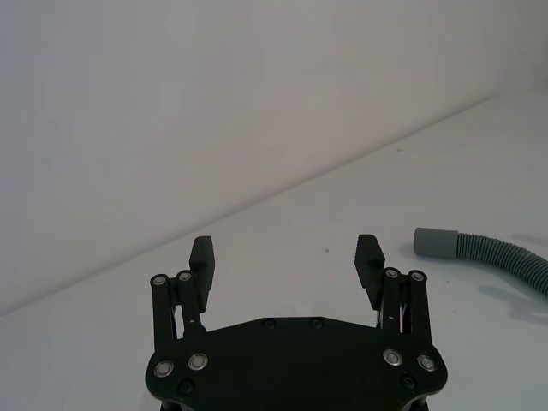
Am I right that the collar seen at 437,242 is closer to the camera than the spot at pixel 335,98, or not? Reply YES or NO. YES.
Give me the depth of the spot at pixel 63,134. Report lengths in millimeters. Around 349 mm.
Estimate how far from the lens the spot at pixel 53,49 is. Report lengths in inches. Estimated at 12 in.
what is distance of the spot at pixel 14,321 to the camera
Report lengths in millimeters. Close to 396 mm.
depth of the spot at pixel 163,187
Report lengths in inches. 17 in or so.
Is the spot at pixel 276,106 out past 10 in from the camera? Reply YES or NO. YES.
